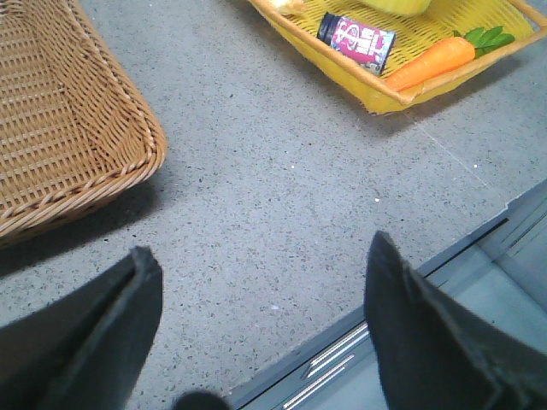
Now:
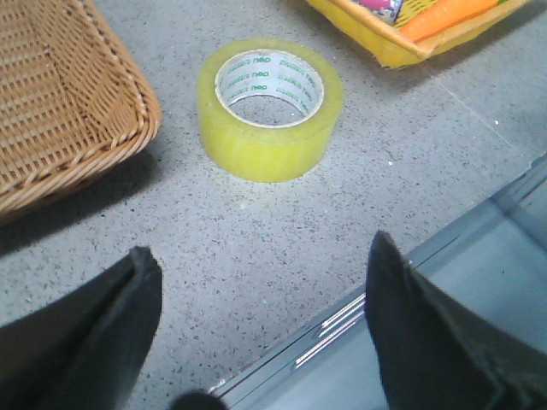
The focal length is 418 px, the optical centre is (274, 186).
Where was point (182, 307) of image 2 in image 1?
[177, 328]
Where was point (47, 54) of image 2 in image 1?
[62, 92]
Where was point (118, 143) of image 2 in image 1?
[127, 172]
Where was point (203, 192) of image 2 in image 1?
[202, 221]
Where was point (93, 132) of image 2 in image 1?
[101, 163]
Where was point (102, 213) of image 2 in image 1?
[106, 238]
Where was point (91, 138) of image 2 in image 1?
[99, 168]
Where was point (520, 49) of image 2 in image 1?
[496, 101]
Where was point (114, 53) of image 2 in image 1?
[126, 92]
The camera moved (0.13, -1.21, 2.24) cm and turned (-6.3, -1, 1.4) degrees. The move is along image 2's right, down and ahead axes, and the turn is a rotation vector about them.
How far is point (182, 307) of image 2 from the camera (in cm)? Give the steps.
In image 1: (177, 328)
Lens distortion: small
Without the rotation = (177, 328) rotated by (6.3, 1, -1.4) degrees = (190, 280)
Parallax in y = 280 - 307 = -27 px
Pixels from centre = 280 - 186 = 94 px
Depth = (focal length · move down - pixels from centre · move ahead) / parallax = (418 · (-1.21) - 94 · 2.24) / (-27) = (-505.78 - 210.56) / (-27) = -716.34 / (-27) = 26.5 cm
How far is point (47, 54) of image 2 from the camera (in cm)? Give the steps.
In image 1: (62, 92)
Lens distortion: small
Without the rotation = (62, 92) rotated by (6.3, 1, -1.4) degrees = (62, 49)
Parallax in x = 62 - 47 = 15 px
Pixels from centre = 62 - 274 = -212 px
Depth = (focal length · move right - pixels from centre · move ahead) / parallax = (418 · 0.13 - (-212) · 2.24) / 15 = (54.34 - (-474.88)) / 15 = 529.22 / 15 = 35.3 cm
